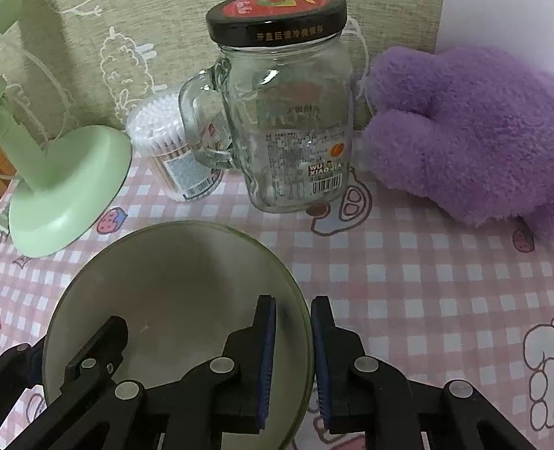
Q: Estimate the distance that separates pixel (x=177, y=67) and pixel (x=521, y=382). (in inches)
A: 14.7in
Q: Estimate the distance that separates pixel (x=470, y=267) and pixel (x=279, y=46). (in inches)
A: 7.2in
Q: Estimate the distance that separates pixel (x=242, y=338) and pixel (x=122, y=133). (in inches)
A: 11.8in
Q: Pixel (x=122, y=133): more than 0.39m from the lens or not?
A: no
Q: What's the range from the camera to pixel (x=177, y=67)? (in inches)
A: 9.9in
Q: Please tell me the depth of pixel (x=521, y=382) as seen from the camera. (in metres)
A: 0.131m
